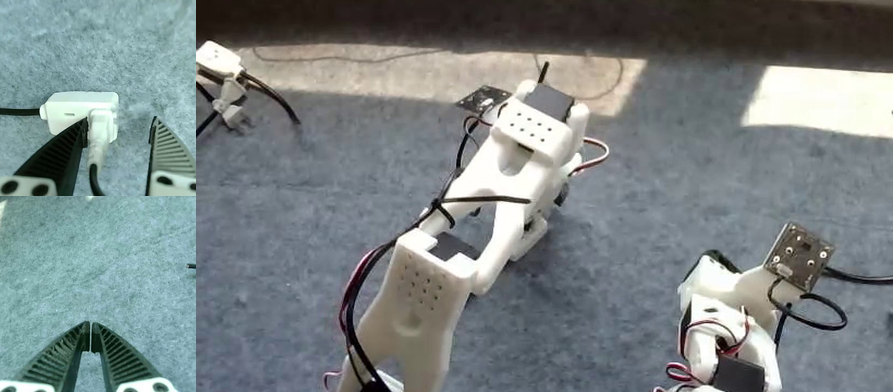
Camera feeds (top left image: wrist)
Operator: So how far is the white two-prong plug @ 100,126 from the white outlet socket block @ 74,108? In meters, please. Just the number.
Robot: 0.023
Operator: How far into the scene is the white two-prong plug @ 100,126, counting from the camera? In meters, please. Just the number.
Robot: 0.116
Operator: So how far away from us is the spot at pixel 105,8 in this picture? In meters, please. Just the number.
Robot: 0.095
Operator: how far is it the spot at pixel 48,169 to the spot at pixel 178,173
In meters, please. Just the number.
Robot: 0.057
Operator: I want to know how far the spot at pixel 105,8 is from the spot at pixel 162,102. In meters, please. Just the number.
Robot: 0.064
Operator: Distance of the white outlet socket block @ 74,108 from the lens? In meters, please. Just the number.
Robot: 0.126
